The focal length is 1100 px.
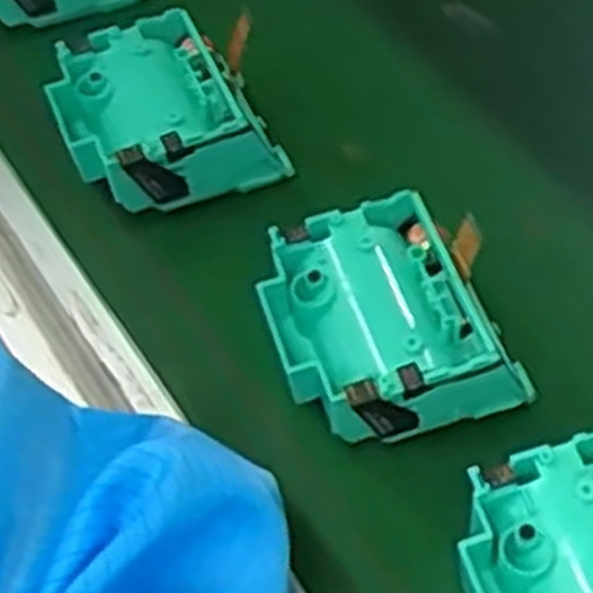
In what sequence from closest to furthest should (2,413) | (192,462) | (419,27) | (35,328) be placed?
(192,462) < (2,413) < (35,328) < (419,27)

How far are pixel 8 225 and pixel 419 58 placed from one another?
30.6 centimetres

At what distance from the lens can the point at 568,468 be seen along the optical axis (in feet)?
1.05

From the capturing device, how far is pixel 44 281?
41.8 cm

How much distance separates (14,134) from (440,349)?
222mm

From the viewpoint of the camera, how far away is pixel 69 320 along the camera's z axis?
410 mm

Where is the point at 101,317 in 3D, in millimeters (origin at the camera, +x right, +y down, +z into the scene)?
(-71, 7, 410)

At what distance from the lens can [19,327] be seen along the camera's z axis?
1.372ft

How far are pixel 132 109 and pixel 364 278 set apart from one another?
135 millimetres

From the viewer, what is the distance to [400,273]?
0.37 metres

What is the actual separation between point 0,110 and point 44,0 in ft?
0.21

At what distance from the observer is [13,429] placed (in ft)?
1.10

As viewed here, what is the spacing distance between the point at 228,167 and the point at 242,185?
0.01 m

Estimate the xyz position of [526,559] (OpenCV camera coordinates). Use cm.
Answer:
(6.5, 7.3, 31.2)

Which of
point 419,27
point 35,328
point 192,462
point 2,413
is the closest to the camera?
point 192,462

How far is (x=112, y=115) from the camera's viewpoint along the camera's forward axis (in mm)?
443

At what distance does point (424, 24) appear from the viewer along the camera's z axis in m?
0.63

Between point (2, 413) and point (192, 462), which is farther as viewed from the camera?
point (2, 413)

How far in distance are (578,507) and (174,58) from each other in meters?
0.25

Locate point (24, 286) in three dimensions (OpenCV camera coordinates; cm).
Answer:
(-10.3, -0.4, 42.4)

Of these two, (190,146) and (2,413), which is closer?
(2,413)

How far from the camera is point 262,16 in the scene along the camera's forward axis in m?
0.62

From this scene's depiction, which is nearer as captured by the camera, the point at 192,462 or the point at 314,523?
the point at 192,462
